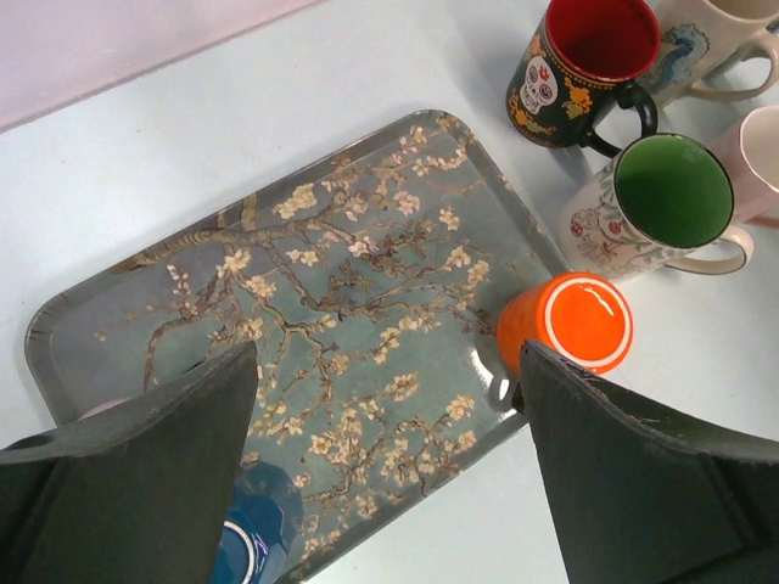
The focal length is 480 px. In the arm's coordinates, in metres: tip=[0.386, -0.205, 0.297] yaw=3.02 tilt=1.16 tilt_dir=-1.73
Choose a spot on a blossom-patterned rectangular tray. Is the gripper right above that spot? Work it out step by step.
Blossom-patterned rectangular tray: pixel (369, 270)
Going straight down, the gripper lands at: (364, 401)
Error right in the picture ≈ 0.004 m
Error up in the picture ≈ 0.119 m
Picture right, in the arm's axes = (cos(yaw), sin(yaw)) = (cos(3.02), sin(3.02)) = (-0.993, 0.121)
Picture up, in the arm's axes = (-sin(yaw), cos(yaw)) = (-0.121, -0.993)
Move = error right × picture right + error up × picture up = 0.004 × (-0.993, 0.121) + 0.119 × (-0.121, -0.993) = (-0.018, -0.118) m
New position = tip + move = (0.386, -0.205) + (-0.018, -0.118) = (0.368, -0.323) m
Length of the move = √((-0.018)² + (-0.118)²) = 0.119 m
Lined up (within 0.02 m)? 0.119 ≥ 0.02, so no
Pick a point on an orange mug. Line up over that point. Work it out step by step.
Orange mug: pixel (575, 313)
Going straight down, the gripper lands at: (364, 401)
Error right in the picture ≈ 0.162 m
Error up in the picture ≈ 0.063 m
Picture right, in the arm's axes = (cos(yaw), sin(yaw)) = (cos(3.02), sin(3.02)) = (-0.993, 0.121)
Picture up, in the arm's axes = (-sin(yaw), cos(yaw)) = (-0.121, -0.993)
Move = error right × picture right + error up × picture up = 0.162 × (-0.993, 0.121) + 0.063 × (-0.121, -0.993) = (-0.168, -0.043) m
New position = tip + move = (0.386, -0.205) + (-0.168, -0.043) = (0.218, -0.248) m
Length of the move = √((-0.168)² + (-0.043)²) = 0.173 m
Lined up before the move (within 0.02 m)? 0.173 ≥ 0.02, so no
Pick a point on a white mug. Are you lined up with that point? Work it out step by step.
White mug: pixel (701, 31)
Going straight down, the gripper lands at: (364, 401)
Error right in the picture ≈ 0.286 m
Error up in the picture ≈ 0.307 m
Picture right, in the arm's axes = (cos(yaw), sin(yaw)) = (cos(3.02), sin(3.02)) = (-0.993, 0.121)
Picture up, in the arm's axes = (-sin(yaw), cos(yaw)) = (-0.121, -0.993)
Move = error right × picture right + error up × picture up = 0.286 × (-0.993, 0.121) + 0.307 × (-0.121, -0.993) = (-0.321, -0.270) m
New position = tip + move = (0.386, -0.205) + (-0.321, -0.270) = (0.065, -0.475) m
Length of the move = √((-0.321)² + (-0.270)²) = 0.419 m
Lined up (within 0.02 m)? 0.419 ≥ 0.02, so no
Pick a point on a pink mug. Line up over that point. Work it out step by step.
Pink mug: pixel (747, 149)
Going straight down, the gripper lands at: (364, 401)
Error right in the picture ≈ 0.325 m
Error up in the picture ≈ 0.206 m
Picture right, in the arm's axes = (cos(yaw), sin(yaw)) = (cos(3.02), sin(3.02)) = (-0.993, 0.121)
Picture up, in the arm's axes = (-sin(yaw), cos(yaw)) = (-0.121, -0.993)
Move = error right × picture right + error up × picture up = 0.325 × (-0.993, 0.121) + 0.206 × (-0.121, -0.993) = (-0.348, -0.165) m
New position = tip + move = (0.386, -0.205) + (-0.348, -0.165) = (0.038, -0.370) m
Length of the move = √((-0.348)² + (-0.165)²) = 0.385 m
Lined up before the move (within 0.02 m)? 0.385 ≥ 0.02, so no
